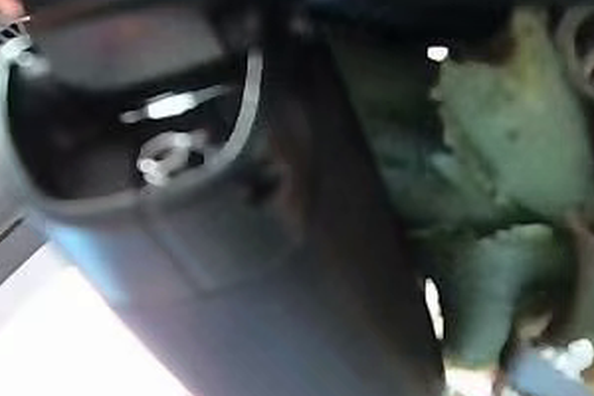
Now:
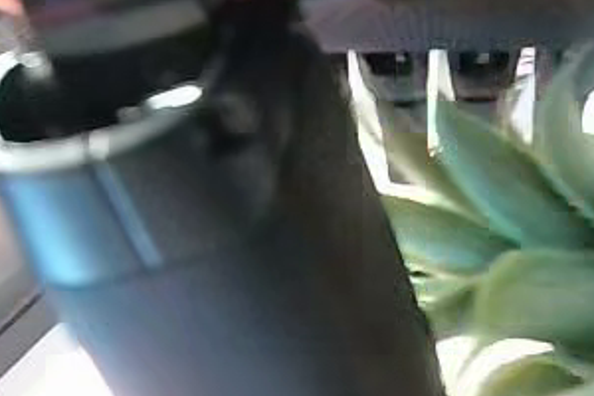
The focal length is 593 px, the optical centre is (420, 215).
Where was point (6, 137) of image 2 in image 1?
on the gripper
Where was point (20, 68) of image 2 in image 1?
on the gripper
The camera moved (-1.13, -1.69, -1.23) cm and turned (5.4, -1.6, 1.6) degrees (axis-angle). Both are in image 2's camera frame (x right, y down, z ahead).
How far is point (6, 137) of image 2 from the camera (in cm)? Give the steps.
In image 1: it moves with the camera, so can't triangulate
Depth by eye: about 5.1 cm
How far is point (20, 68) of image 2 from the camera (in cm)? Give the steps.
In image 1: it moves with the camera, so can't triangulate
Depth by eye: about 5.1 cm
